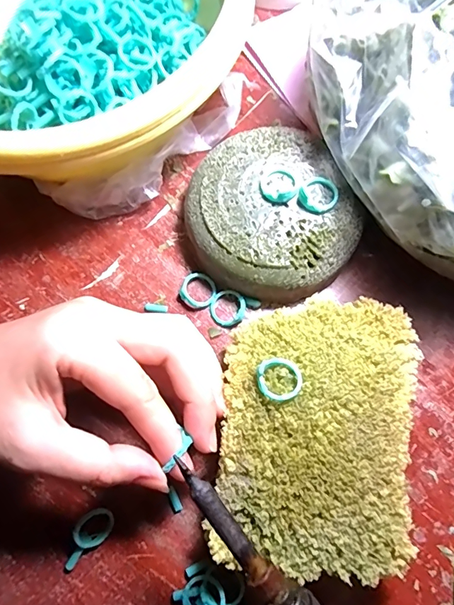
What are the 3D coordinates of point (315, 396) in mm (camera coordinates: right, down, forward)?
(43, 46, 210)

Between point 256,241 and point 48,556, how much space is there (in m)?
0.204

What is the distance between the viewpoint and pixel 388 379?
8.46 inches

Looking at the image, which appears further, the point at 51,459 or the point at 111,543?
the point at 111,543

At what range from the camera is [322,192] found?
246 mm

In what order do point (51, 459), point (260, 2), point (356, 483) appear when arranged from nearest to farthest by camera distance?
1. point (51, 459)
2. point (356, 483)
3. point (260, 2)

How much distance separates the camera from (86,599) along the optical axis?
221 millimetres

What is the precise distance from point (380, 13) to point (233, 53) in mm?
75

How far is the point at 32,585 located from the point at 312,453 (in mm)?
164

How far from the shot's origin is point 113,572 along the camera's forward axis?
0.738ft

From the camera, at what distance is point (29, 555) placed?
0.227 meters

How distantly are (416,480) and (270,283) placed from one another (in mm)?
135

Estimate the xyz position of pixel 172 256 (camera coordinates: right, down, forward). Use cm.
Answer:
(-3.5, -2.9, 27.5)

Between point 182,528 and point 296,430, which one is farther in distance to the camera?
point 182,528

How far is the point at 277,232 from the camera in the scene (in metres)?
0.241

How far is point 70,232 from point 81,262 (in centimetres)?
2.4

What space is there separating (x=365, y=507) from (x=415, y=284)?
0.138 m

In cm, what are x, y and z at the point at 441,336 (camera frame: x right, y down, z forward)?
(12.9, 2.0, 25.9)

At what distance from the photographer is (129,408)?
0.608 feet

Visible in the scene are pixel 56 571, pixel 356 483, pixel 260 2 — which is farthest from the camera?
pixel 260 2

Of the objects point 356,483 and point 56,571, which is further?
point 56,571

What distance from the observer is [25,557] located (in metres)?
0.227

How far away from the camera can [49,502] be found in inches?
9.23
